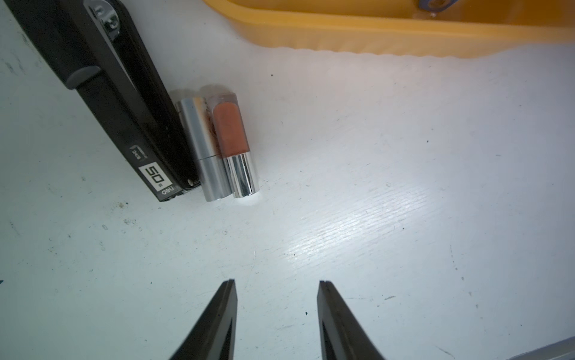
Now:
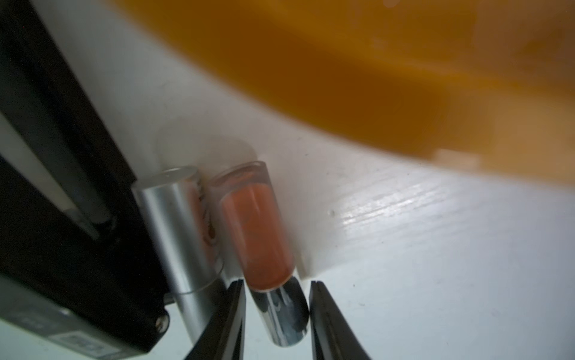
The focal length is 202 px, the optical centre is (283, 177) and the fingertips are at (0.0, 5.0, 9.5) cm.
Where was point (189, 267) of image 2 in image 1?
[202, 144]
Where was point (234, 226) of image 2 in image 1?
[218, 120]
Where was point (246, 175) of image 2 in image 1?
[228, 96]
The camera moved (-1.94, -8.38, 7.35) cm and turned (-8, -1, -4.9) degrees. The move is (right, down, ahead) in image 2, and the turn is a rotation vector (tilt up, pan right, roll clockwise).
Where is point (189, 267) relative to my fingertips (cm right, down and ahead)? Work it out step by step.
Match in image 1: (202, 144)
Lens distortion: small
Without the rotation = (202, 144) rotated by (8, 1, 4.9) degrees = (208, 108)
Shift in y = 108 − 267 = -159 px
Pixels from centre = 108 − 177 = -69 px
Depth = (focal length × move down − pixels from centre × move ahead) / shift = (202 × (-8.38) − (-69) × 7.35) / (-159) = (-1692.76 − (-507.15)) / (-159) = -1185.61 / (-159) = 7.5 cm
Right of the camera ≈ -3.5 cm
Down from the camera ≈ 3.1 cm
Offset = (right, down, depth) − fingertips = (-3.5, 3.1, 7.5) − (0.0, 5.0, 9.5) = (-3.5, -1.9, -2.0) cm
Between the fingers? no
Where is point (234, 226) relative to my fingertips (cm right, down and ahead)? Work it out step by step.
Match in image 1: (218, 120)
Lens distortion: small
Without the rotation = (218, 120) rotated by (8, 1, 4.9) degrees = (225, 83)
Shift in y = 83 − 226 = -143 px
Pixels from centre = 83 − 177 = -94 px
Depth = (focal length × move down − pixels from centre × move ahead) / shift = (202 × (-8.38) − (-94) × 7.35) / (-143) = (-1692.76 − (-690.9)) / (-143) = -1001.86 / (-143) = 7.0 cm
Right of the camera = (x − centre x) × depth / focal length = (234 − 283) × 7.0 / 202 = -1.7 cm
Down from the camera = (y − centre y) × depth / focal length = (226 − 177) × 7.0 / 202 = 1.7 cm
Offset = (right, down, depth) − fingertips = (-1.7, 1.7, 7.0) − (0.0, 5.0, 9.5) = (-1.7, -3.3, -2.5) cm
Between the fingers? no
